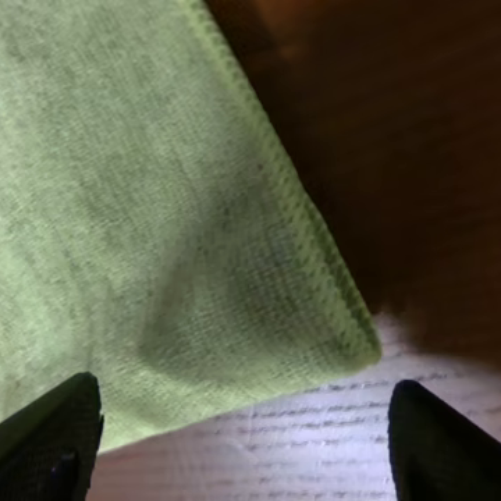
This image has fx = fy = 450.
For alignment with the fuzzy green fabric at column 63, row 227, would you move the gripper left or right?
Should be left.
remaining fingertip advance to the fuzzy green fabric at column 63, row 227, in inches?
Approx. 1.8 inches.
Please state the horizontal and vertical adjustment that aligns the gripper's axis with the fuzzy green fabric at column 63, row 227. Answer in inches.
Move the gripper 2.0 inches left and 0.9 inches up.
